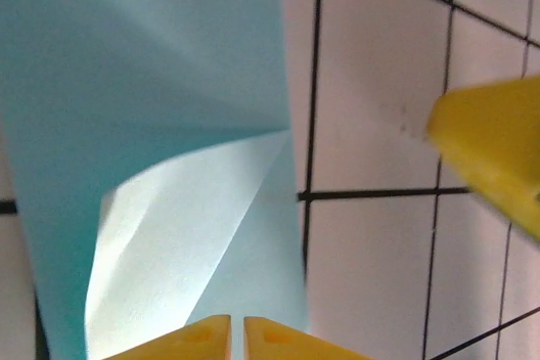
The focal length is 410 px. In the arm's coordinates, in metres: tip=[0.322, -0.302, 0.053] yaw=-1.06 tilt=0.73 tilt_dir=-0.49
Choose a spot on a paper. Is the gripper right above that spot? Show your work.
Paper: pixel (135, 57)
Going straight down, the gripper lands at: (153, 285)
Gap right in the image ≈ -0.005 m
Gap up in the image ≈ 0.071 m
Image right, in the arm's axes = (cos(yaw), sin(yaw)) = (cos(-1.06), sin(-1.06)) = (0.489, -0.872)
Image up, in the arm's axes = (-sin(yaw), cos(yaw)) = (0.872, 0.489)
Move = gap right × image right + gap up × image up = -0.005 × (0.489, -0.872) + 0.071 × (0.872, 0.489) = (0.059, 0.039) m
Target = tip + move = (0.322, -0.302) + (0.059, 0.039) = (0.381, -0.263) m
Length of the move = √(0.059² + 0.039²) = 0.071 m
Lined up (within 0.02 m)? 0.071 ≥ 0.02, so no
